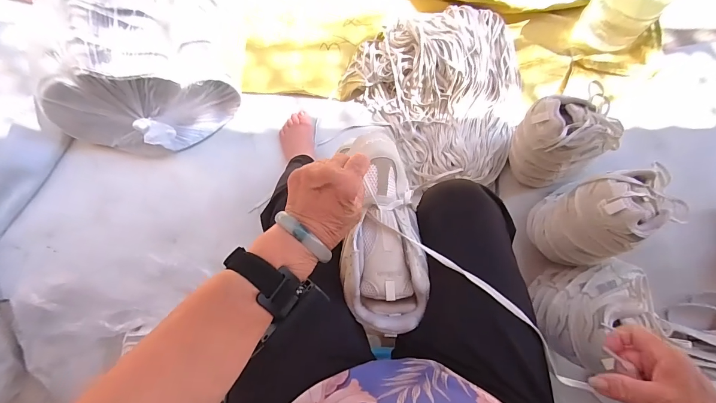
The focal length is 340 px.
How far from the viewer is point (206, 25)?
2.751 ft

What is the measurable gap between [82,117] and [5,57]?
0.402 m

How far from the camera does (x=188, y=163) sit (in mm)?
876

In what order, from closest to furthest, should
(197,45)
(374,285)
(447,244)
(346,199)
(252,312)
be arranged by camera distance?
(252,312) < (346,199) < (374,285) < (447,244) < (197,45)

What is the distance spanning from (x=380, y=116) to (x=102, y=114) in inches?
25.59

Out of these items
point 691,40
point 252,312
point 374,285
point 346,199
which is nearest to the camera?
point 252,312

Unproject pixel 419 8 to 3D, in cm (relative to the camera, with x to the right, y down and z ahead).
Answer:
(18.0, -56.0, 100.0)

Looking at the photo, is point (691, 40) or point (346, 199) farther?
point (691, 40)

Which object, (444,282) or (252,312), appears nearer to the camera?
(252,312)

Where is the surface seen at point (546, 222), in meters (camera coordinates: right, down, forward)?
(0.391, 0.043, 0.702)

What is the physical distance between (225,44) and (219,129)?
0.696 feet

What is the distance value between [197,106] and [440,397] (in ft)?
2.597

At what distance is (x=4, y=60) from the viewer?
95.4 cm

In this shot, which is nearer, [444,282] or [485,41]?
[444,282]

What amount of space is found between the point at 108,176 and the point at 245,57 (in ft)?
1.462

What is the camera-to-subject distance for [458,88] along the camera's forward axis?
0.851 meters

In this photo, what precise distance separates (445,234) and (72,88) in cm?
84.1

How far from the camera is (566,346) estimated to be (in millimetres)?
587

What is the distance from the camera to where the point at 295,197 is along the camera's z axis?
1.089 ft

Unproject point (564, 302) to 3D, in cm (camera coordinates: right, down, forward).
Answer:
(37.2, 18.1, 60.9)

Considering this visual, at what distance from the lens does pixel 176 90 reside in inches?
29.90

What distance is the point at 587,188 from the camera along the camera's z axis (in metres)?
0.575

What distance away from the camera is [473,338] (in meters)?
0.364
